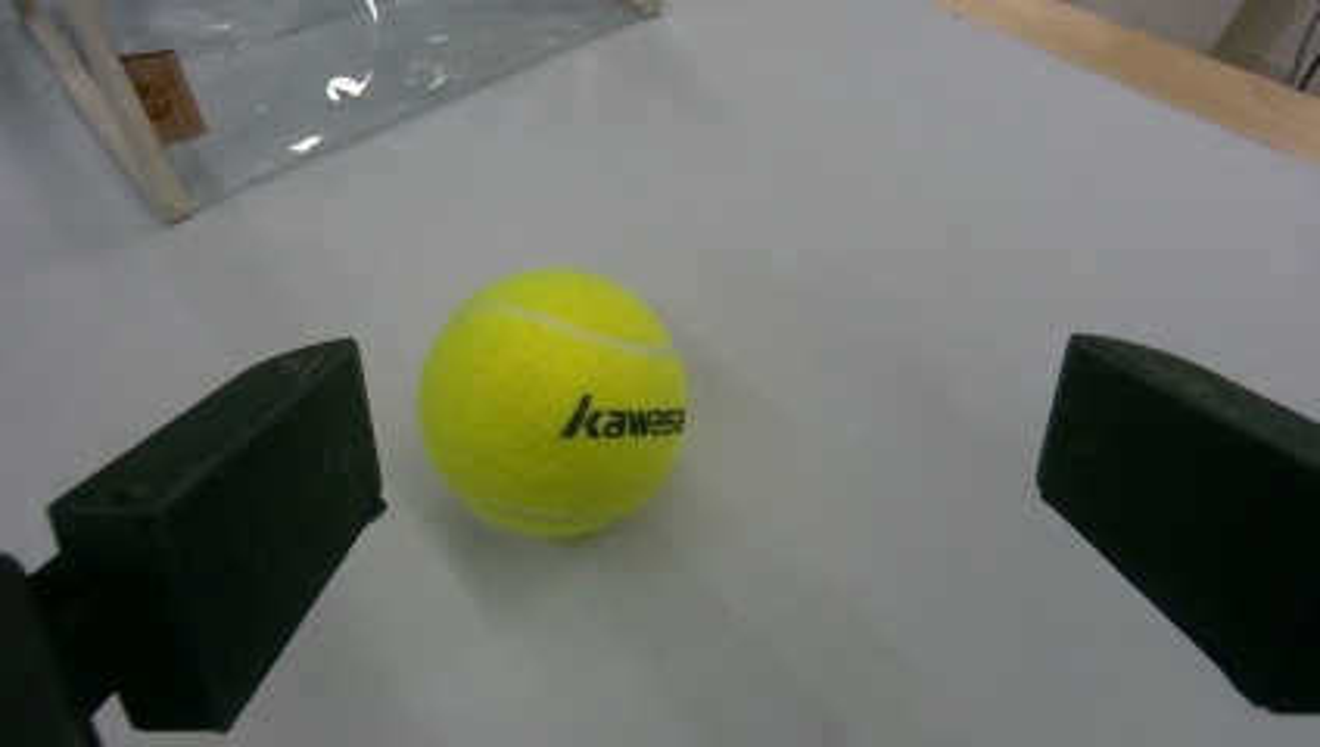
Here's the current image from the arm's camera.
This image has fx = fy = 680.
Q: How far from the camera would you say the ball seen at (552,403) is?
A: Approx. 14.3 cm.
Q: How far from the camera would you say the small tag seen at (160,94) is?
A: Approx. 23.8 cm.
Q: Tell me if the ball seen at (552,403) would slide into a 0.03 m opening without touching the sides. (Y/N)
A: N.
